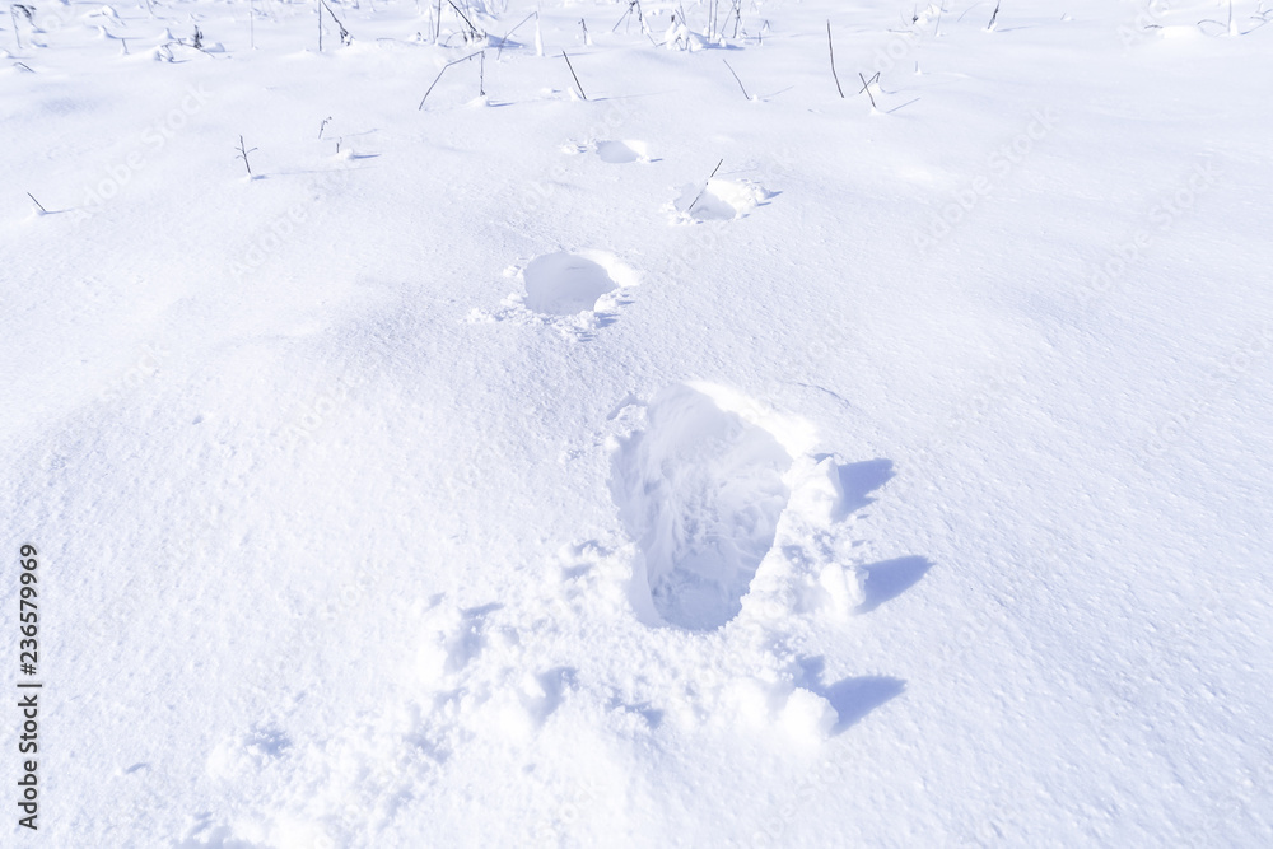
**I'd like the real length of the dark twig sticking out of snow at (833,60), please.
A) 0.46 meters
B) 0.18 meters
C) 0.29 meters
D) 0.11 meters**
C

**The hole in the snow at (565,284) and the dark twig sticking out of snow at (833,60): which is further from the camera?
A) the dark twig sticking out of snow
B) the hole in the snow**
A

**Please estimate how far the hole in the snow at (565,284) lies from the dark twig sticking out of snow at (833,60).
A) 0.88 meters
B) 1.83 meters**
B

